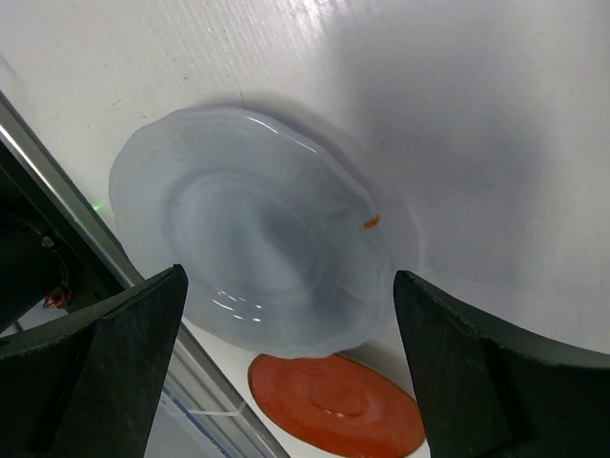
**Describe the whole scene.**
A pale, greyish plate with a small orange-brown mark near its rim lies on a white surface, with a red-orange dish partly visible next to it. Two dark gripper fingers reach in from the lower left and lower right. A metallic edge runs diagonally along the left side, with a dark area and some wires beyond it.

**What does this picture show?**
A close view from a gripper with two dark fingers over a pale plate and a red-orange dish on a white surface.

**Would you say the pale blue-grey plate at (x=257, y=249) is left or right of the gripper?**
left

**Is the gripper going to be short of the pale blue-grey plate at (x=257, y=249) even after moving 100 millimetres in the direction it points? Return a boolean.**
false

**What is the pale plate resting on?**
A white surface

